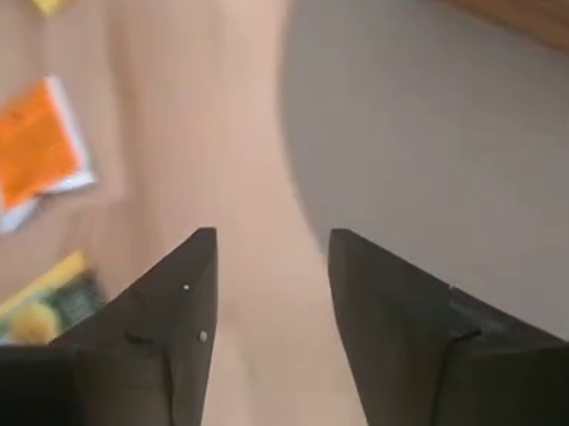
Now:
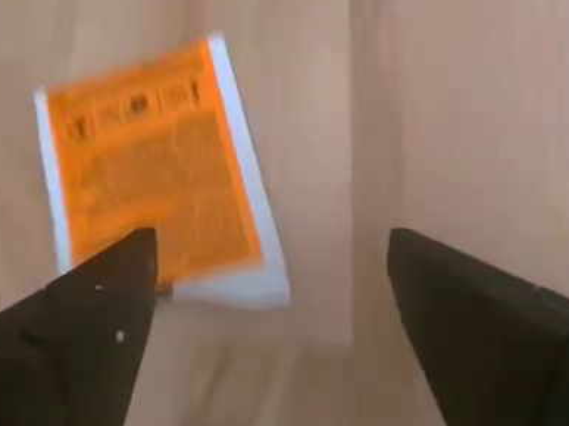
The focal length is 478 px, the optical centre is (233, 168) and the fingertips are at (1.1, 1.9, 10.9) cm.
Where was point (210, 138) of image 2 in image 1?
[51, 123]
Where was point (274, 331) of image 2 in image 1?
[95, 200]
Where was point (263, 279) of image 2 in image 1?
[83, 177]
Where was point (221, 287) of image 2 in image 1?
[65, 185]
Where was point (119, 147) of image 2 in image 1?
[12, 138]
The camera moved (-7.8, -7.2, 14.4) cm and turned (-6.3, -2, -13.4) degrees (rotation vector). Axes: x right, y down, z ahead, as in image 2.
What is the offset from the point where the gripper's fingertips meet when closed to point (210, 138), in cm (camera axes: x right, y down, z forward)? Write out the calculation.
Same point in image 1: (51, 123)
Lens distortion: small
Without the rotation = (51, 123) rotated by (6.3, 2, 13.4) degrees = (88, 31)
Parallax in x = 88 - 210 = -122 px
Pixels from centre = 88 - 233 = -145 px
Depth = (focal length * move right - pixels from centre * move ahead) / parallax = (478 * (-7.8) - (-145) * 14.4) / (-122) = (-3728.4 - (-2088)) / (-122) = -1640.4 / (-122) = 13.4 cm
Right of the camera = (x - centre x) * depth / focal length = (210 - 233) * 13.4 / 478 = -0.6 cm
Down from the camera = (y - centre y) * depth / focal length = (138 - 168) * 13.4 / 478 = -0.8 cm
From the fingertips = (right, down, depth) - fingertips = (-0.6, -0.8, 13.4) - (1.1, 1.9, 10.9) = (-1.7, -2.7, 2.5) cm
Between the fingers? no
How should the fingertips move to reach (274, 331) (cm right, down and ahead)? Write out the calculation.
Same point in image 1: (95, 200)
Lens distortion: small
Without the rotation = (95, 200) rotated by (6.3, 2, 13.4) degrees = (115, 117)
Parallax in y = 117 - 331 = -214 px
Pixels from centre = 117 - 168 = -51 px
Depth = (focal length * move down - pixels from centre * move ahead) / parallax = (478 * (-7.2) - (-51) * 14.4) / (-214) = (-3441.6 - (-734.4)) / (-214) = -2707.2 / (-214) = 12.7 cm
Right of the camera = (x - centre x) * depth / focal length = (274 - 233) * 12.7 / 478 = 1.1 cm
Down from the camera = (y - centre y) * depth / focal length = (331 - 168) * 12.7 / 478 = 4.3 cm
From the fingertips = (right, down, depth) - fingertips = (1.1, 4.3, 12.7) - (1.1, 1.9, 10.9) = (0.0, 2.4, 1.8) cm
Between the fingers? no
